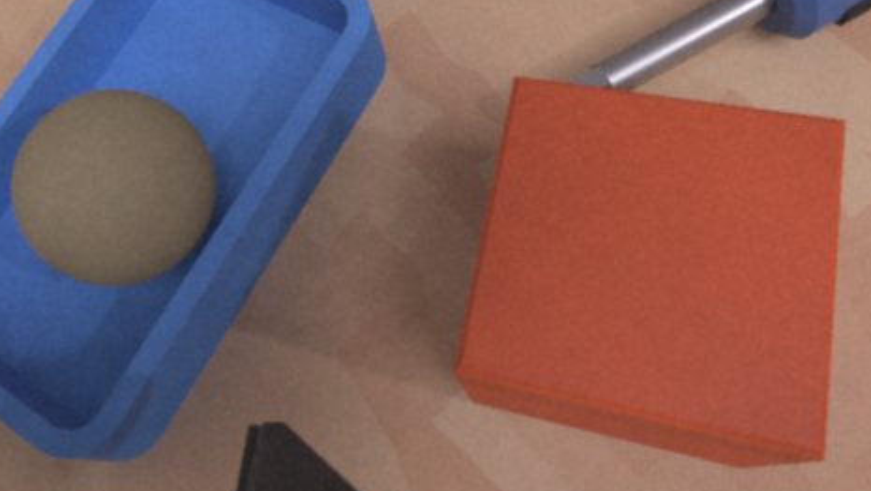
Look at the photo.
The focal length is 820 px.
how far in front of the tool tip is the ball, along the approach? 1.6 inches
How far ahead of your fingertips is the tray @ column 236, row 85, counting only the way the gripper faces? 3.6 inches
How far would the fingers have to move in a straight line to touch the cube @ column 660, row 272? 3.5 inches
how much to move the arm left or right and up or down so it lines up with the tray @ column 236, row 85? 0.5 inches to the right, then 1.8 inches up
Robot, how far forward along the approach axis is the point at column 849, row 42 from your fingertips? 2.6 inches
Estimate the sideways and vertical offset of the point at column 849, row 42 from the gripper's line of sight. 6.0 inches to the right, then 2.3 inches up
